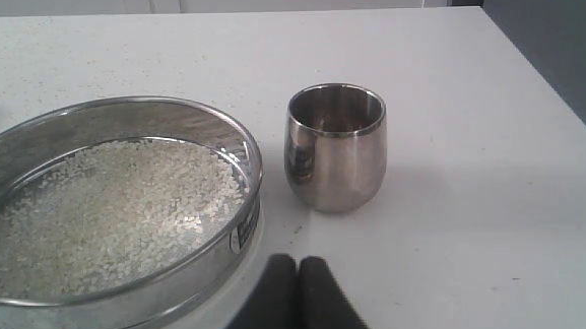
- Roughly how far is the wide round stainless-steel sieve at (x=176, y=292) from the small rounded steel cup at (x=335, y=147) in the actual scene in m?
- ~0.130 m
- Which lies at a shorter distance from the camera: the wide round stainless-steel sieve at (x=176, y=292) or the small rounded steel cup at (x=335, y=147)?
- That's the wide round stainless-steel sieve.
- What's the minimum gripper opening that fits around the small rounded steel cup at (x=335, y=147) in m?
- Looks like 0.071 m.
